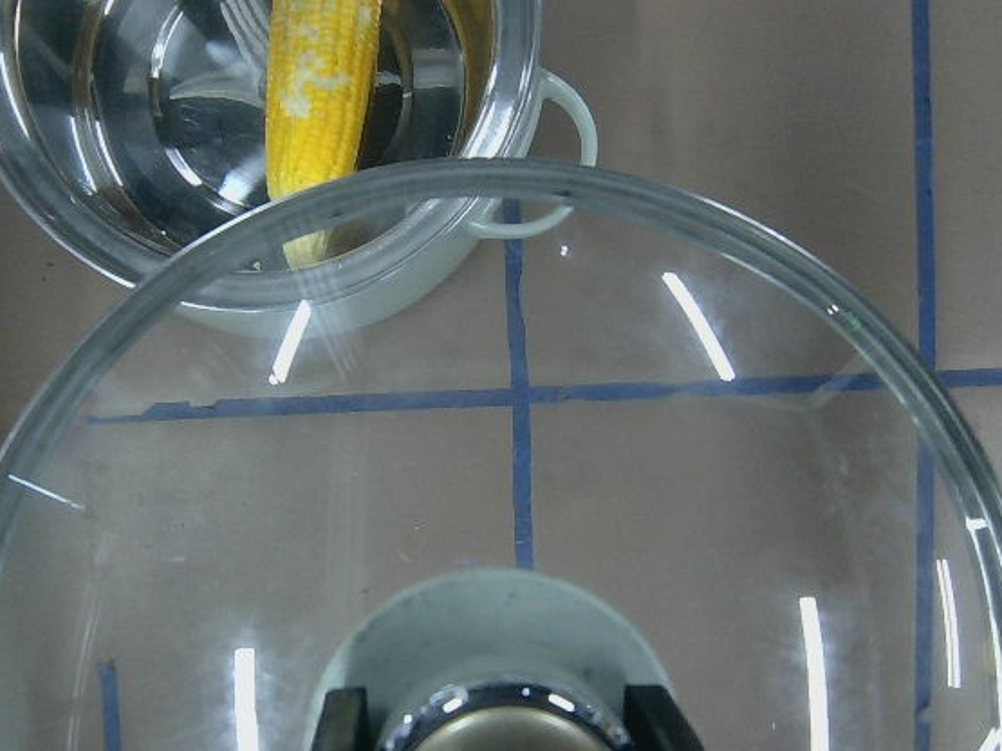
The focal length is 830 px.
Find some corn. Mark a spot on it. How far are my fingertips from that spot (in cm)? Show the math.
Where the fingertips would meet: pixel (497, 737), depth: about 16.0 cm
Corn: pixel (324, 37), depth: about 37.9 cm
Forward = object depth - fingertip depth = 37.9 - 16.0 = 21.9 cm
Right of the fingertips: about -6.4 cm
Down from the fingertips: about -23.6 cm
Straight-line distance = sqrt(forward^2 + right^2 + down^2) = sqrt(21.9^2 + (-6.4)^2 + (-23.6)^2) = 32.8 cm
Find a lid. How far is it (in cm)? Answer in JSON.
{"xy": [643, 407], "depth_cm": 48.1}
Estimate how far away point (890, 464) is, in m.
0.48
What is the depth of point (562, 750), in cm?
12.5
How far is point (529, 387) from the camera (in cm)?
47.9
